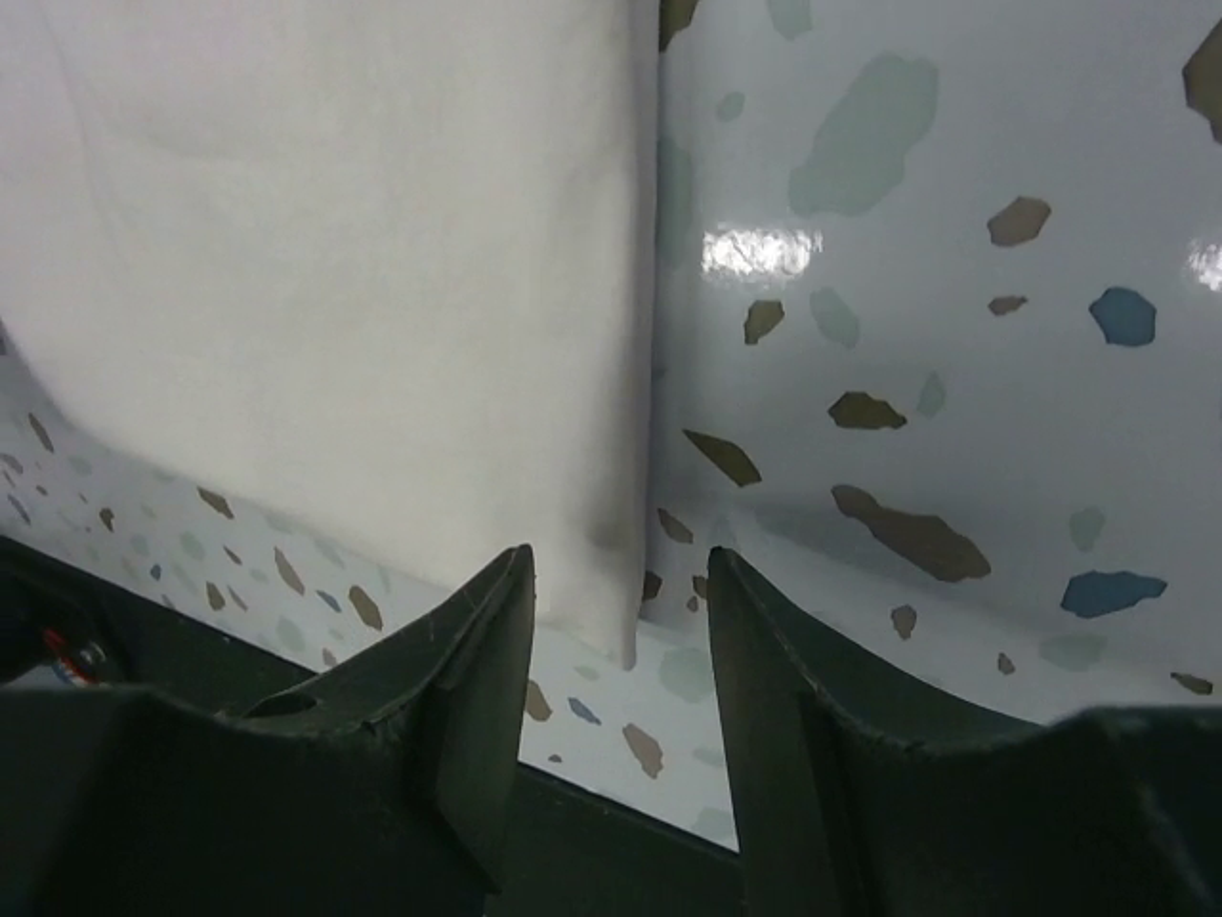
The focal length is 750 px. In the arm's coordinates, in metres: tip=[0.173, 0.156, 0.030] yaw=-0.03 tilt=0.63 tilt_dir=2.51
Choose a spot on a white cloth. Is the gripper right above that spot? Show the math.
White cloth: at (325, 243)
Going straight down, the gripper lands at: (676, 503)
Offset right in the image ~ -0.092 m
Offset up in the image ~ 0.047 m
Image right, in the arm's axes = (cos(yaw), sin(yaw)) = (cos(-0.03), sin(-0.03)) = (1.000, -0.030)
Image up, in the arm's axes = (-sin(yaw), cos(yaw)) = (0.030, 1.000)
Move = offset right * image right + offset up * image up = -0.092 * (1.000, -0.030) + 0.047 * (0.030, 1.000) = (-0.091, 0.050) m
Target = tip + move = (0.173, 0.156) + (-0.091, 0.050) = (0.082, 0.206) m
Distance to move = sqrt((-0.091)**2 + 0.050**2) = 0.104 m
Lined up (within 0.02 m)? 0.104 >= 0.02, so no
